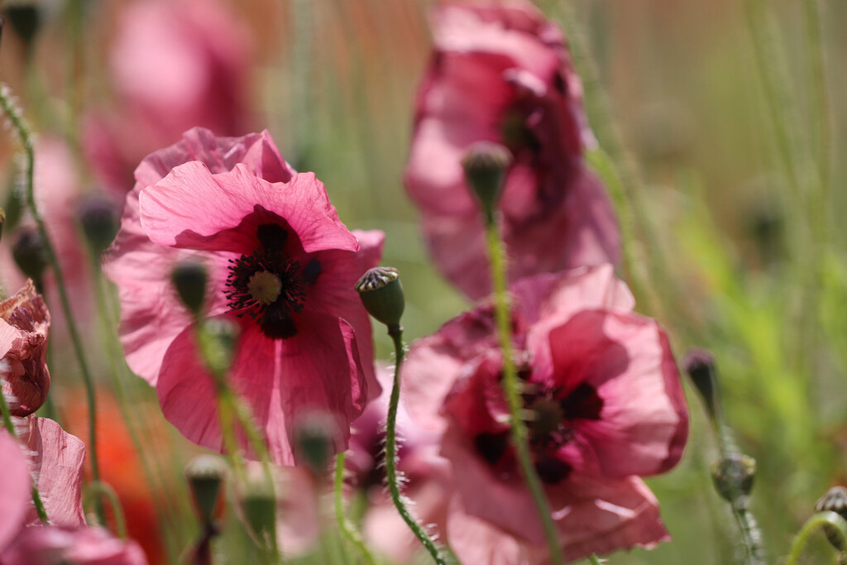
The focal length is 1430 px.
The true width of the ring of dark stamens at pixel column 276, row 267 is 1.8 centimetres.
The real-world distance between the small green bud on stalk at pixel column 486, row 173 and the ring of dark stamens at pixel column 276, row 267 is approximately 5.2 centimetres.
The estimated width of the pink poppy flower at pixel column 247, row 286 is 6.0 centimetres.
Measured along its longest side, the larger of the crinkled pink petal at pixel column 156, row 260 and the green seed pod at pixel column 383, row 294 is the crinkled pink petal.
